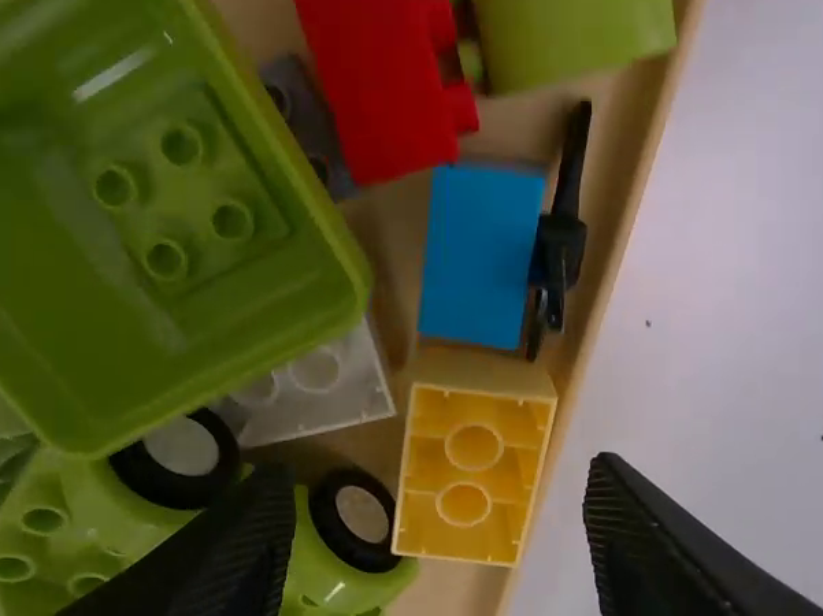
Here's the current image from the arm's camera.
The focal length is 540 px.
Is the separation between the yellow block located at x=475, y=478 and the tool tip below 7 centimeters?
Yes.
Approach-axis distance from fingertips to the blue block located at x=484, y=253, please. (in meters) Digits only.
0.021
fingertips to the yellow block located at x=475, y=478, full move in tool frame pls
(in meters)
right: 0.008, down: 0.020, forward: 0.022
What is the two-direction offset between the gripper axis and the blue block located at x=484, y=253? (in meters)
right: 0.008, up: 0.036
